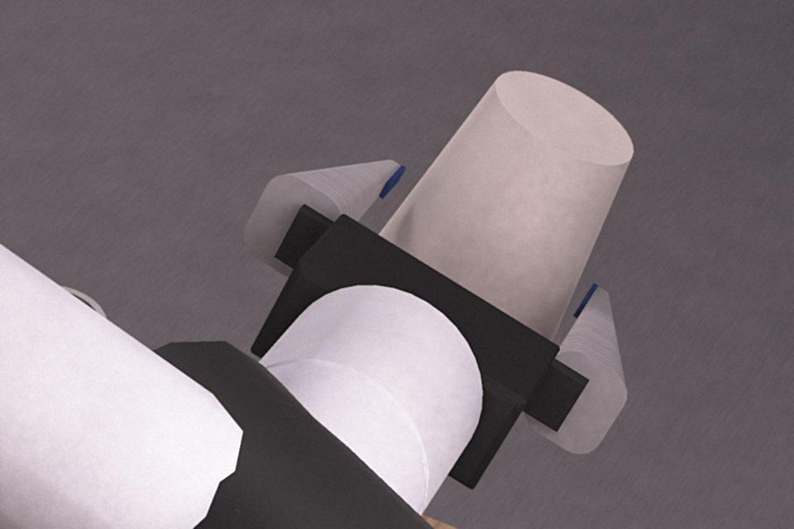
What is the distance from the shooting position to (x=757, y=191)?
2876 mm

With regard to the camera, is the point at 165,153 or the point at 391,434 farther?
the point at 165,153

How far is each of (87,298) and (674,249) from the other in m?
1.68

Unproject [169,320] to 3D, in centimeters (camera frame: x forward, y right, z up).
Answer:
(267.2, -24.7, -6.1)

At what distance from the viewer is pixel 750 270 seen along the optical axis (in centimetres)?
276.0

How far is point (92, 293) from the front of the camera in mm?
2704

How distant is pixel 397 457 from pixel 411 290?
11.9 cm

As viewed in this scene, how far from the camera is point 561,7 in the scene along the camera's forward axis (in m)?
3.17

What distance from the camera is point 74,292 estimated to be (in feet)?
3.87

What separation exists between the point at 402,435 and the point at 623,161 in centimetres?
23.3

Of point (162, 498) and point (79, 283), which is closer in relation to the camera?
point (162, 498)

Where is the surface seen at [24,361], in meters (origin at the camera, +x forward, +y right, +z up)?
(0.685, -0.104, -0.027)

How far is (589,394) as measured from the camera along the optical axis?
917mm

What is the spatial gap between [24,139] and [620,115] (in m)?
0.72

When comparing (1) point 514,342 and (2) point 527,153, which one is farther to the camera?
(2) point 527,153

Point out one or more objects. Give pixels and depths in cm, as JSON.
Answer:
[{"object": "cup", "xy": [518, 197], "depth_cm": 97.1}]

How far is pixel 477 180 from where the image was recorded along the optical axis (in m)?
0.98

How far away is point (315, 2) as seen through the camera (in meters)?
3.17
